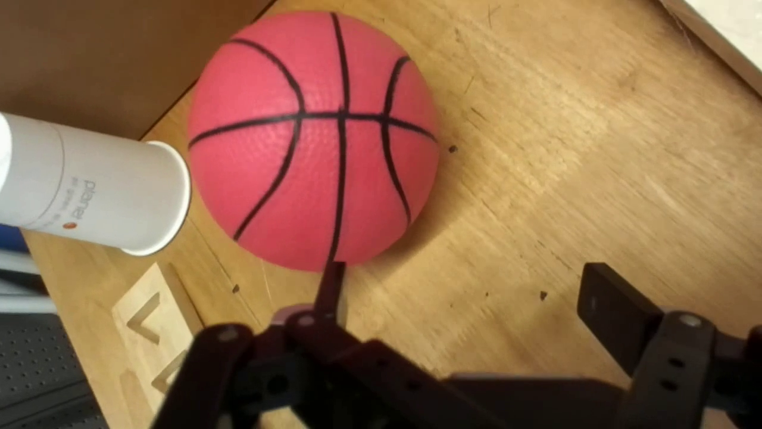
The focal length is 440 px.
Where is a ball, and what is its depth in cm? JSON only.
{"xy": [313, 158], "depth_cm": 17.0}
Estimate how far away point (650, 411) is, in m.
0.076
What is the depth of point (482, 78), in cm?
25.0
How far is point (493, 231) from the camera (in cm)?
23.5
